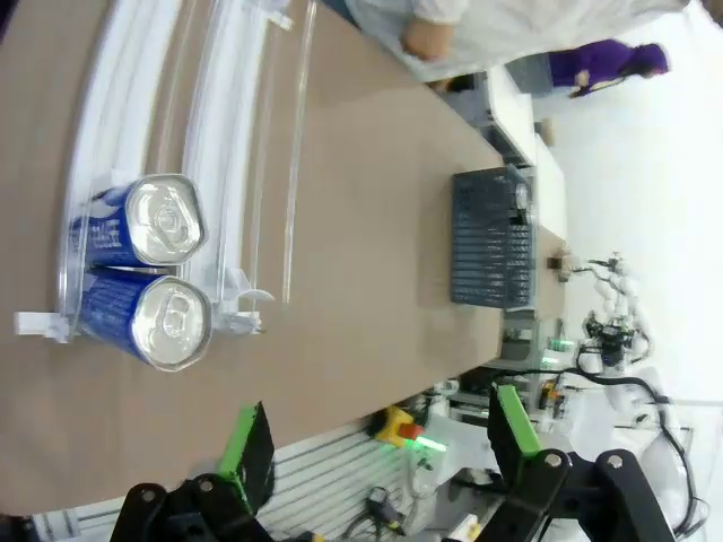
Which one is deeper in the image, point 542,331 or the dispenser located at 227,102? Point 542,331.
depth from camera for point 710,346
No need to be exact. 10 ft.
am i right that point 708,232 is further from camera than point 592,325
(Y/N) Y.
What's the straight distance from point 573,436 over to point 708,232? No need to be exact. 9 ft.
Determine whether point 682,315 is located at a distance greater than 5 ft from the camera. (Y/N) Y.
